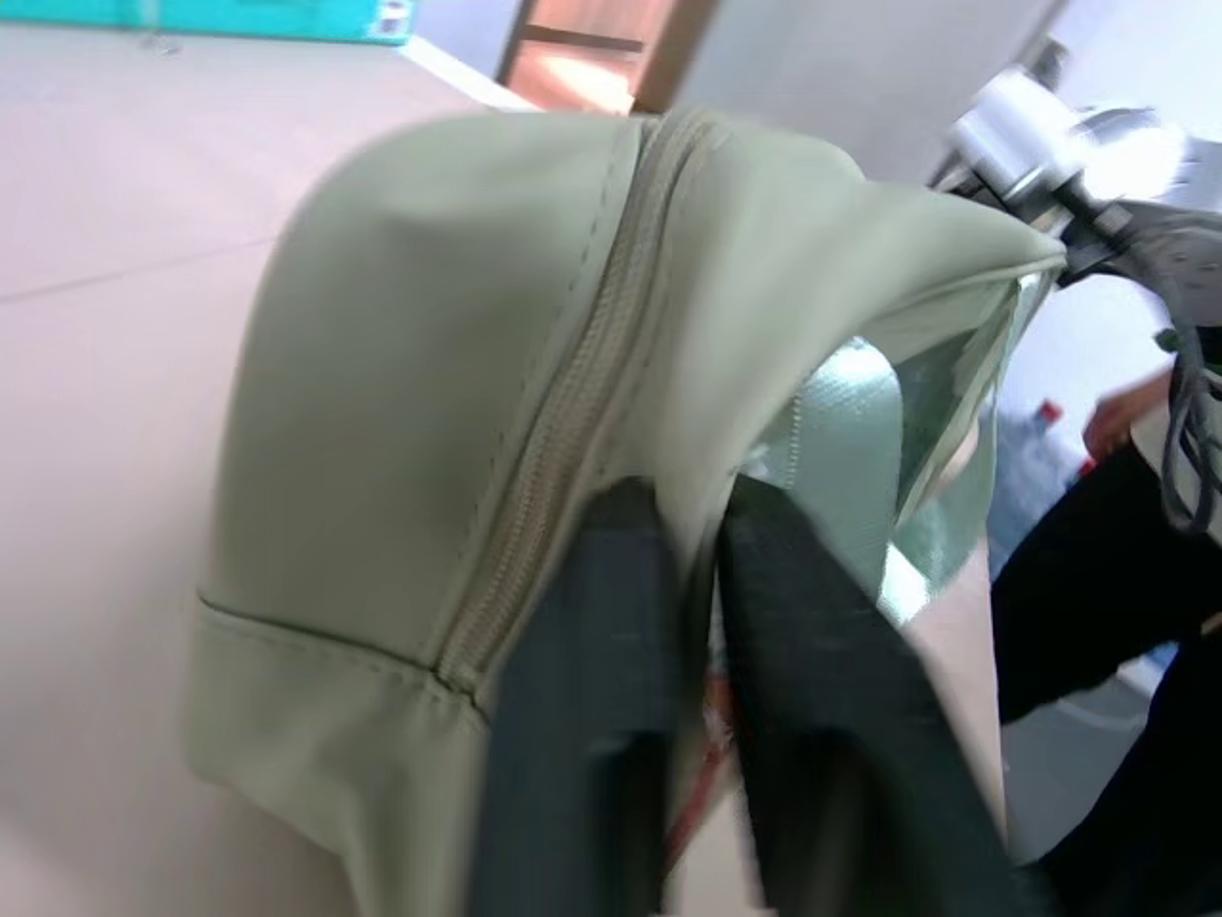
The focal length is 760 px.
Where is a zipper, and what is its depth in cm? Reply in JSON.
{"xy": [537, 497], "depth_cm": 10.7}
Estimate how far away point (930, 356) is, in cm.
13.7
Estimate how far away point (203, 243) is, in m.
0.32
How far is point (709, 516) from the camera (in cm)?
8.5
